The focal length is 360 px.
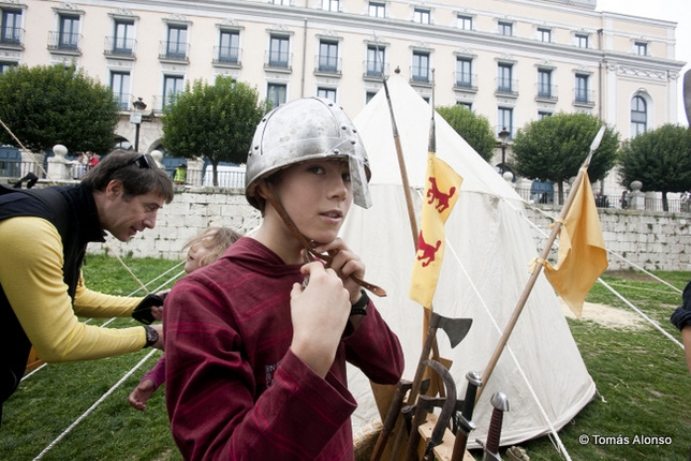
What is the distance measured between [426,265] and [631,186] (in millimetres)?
22828

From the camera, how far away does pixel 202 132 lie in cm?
1602

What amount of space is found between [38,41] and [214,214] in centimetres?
1896

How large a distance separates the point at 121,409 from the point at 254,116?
15.4 m

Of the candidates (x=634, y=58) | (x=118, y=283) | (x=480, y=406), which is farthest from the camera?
(x=634, y=58)

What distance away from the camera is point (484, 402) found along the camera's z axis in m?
3.08

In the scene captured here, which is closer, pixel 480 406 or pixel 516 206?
pixel 480 406

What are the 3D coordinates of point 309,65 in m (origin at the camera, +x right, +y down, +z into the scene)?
(-2.37, -10.85, 23.52)

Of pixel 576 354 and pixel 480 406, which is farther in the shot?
pixel 576 354

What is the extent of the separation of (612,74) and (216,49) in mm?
27411

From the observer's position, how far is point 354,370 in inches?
121

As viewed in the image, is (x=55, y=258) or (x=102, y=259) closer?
(x=55, y=258)

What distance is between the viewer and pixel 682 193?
20.6m

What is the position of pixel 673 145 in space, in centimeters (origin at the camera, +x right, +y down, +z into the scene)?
(1783, -464, 1942)

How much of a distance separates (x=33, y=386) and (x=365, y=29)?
2547 centimetres

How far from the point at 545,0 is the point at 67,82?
30.9 m

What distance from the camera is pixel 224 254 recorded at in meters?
1.09

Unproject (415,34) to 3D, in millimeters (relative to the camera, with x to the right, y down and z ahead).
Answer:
(4848, -13508, 24625)

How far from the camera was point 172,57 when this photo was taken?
21.8 meters

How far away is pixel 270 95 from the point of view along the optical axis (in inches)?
912

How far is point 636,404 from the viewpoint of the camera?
152 inches

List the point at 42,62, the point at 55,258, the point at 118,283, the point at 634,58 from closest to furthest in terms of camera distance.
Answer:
the point at 55,258 → the point at 118,283 → the point at 42,62 → the point at 634,58

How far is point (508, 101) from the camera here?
82.6 ft
